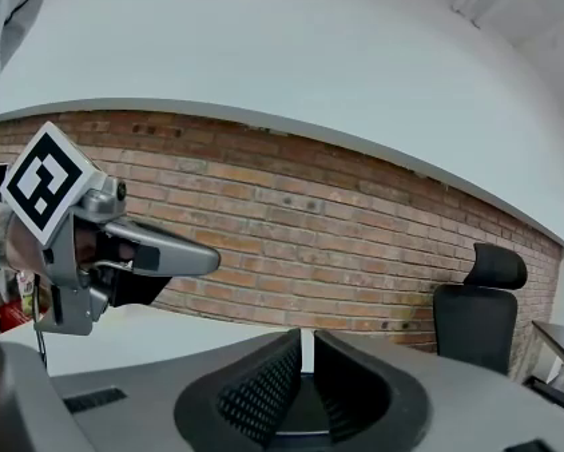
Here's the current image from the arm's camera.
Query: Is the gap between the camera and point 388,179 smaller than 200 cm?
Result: Yes.
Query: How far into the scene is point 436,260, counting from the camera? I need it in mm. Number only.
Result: 744
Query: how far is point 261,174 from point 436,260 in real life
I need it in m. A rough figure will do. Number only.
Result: 0.83
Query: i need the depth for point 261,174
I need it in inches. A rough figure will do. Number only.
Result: 28
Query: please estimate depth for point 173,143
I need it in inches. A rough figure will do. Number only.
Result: 28
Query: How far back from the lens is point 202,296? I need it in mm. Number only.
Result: 693
